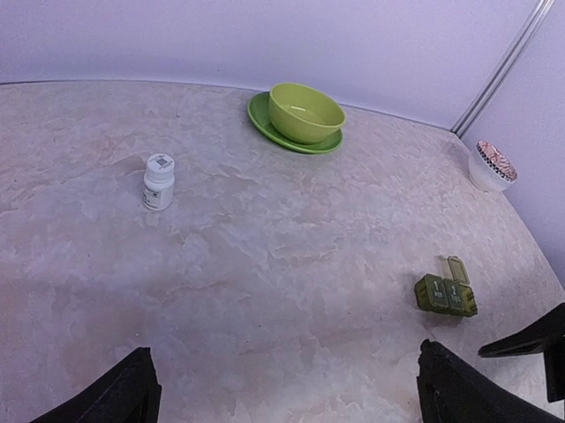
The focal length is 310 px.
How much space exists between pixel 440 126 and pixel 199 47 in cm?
67.1

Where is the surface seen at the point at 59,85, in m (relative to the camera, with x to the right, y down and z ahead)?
(-0.335, -0.190, 0.356)

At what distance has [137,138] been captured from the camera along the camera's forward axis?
0.338 m

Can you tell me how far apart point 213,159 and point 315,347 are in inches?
9.31

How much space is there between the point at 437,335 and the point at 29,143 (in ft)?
1.698

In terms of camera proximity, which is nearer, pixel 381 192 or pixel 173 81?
pixel 381 192

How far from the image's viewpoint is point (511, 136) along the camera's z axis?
2.181 ft

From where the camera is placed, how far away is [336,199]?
1.269ft

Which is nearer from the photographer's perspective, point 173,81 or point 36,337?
point 36,337

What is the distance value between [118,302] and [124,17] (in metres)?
0.406

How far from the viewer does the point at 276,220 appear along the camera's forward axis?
330 mm

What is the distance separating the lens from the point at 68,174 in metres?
0.272

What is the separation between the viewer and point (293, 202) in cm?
35.7

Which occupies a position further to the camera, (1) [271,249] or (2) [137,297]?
(1) [271,249]

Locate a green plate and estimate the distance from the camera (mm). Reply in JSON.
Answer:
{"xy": [266, 119], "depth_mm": 427}

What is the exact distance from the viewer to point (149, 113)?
377mm

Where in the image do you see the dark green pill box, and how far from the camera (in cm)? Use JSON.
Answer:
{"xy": [446, 295], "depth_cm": 30.6}

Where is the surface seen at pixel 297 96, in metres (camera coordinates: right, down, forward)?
(0.022, -0.175, 0.452)

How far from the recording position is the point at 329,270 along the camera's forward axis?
0.310 meters
